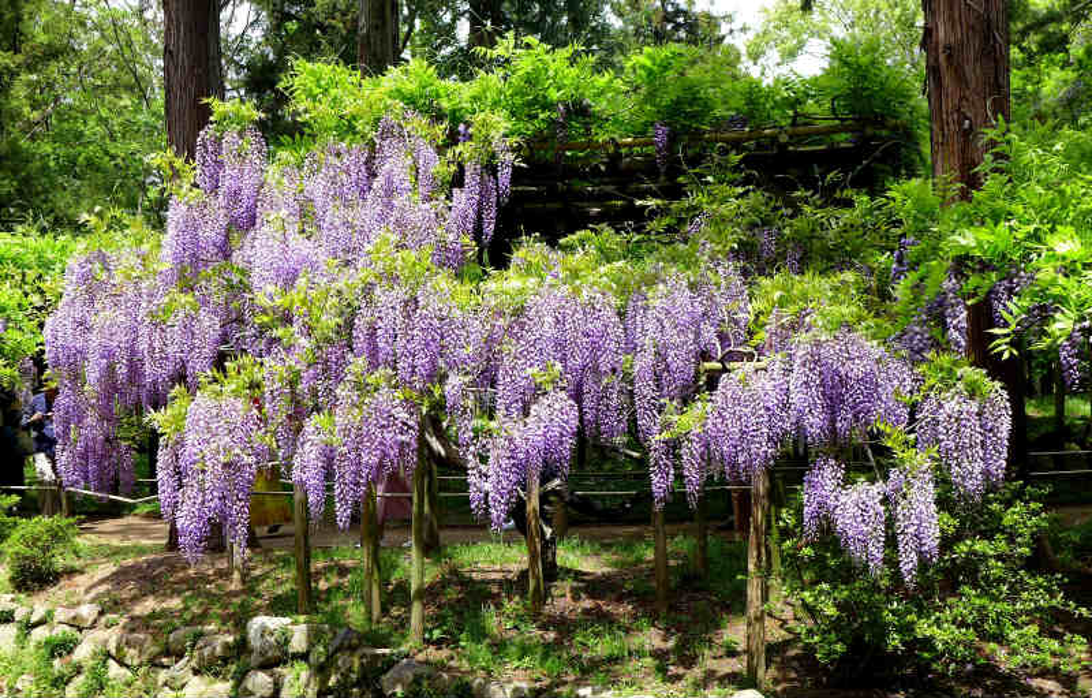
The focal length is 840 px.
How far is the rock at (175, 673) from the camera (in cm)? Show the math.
Edges: (158, 685), (191, 664)
True span ≈ 34.1 cm
Span in pixels = sqrt((191 - 158)^2 + (685 - 664)^2) = 39 px
Distance = focal length * true span / span in pixels = 840 * 34.1 / 39 = 734.5 cm
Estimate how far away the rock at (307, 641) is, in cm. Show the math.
Edges: (290, 636), (326, 636)
True span ≈ 30.7 cm
Span in pixels = 326 - 290 = 36 px
Distance = focal length * true span / span in pixels = 840 * 30.7 / 36 = 716.3 cm
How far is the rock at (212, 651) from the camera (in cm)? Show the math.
Edges: (192, 656), (237, 644)
True span ≈ 40.9 cm
Span in pixels = sqrt((237 - 192)^2 + (656 - 644)^2) = 47 px
Distance = focal length * true span / span in pixels = 840 * 40.9 / 47 = 731.0 cm
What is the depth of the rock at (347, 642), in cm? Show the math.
Edges: (331, 641), (361, 641)
True span ≈ 24.7 cm
Span in pixels = 361 - 331 = 30 px
Distance = focal length * true span / span in pixels = 840 * 24.7 / 30 = 691.6 cm
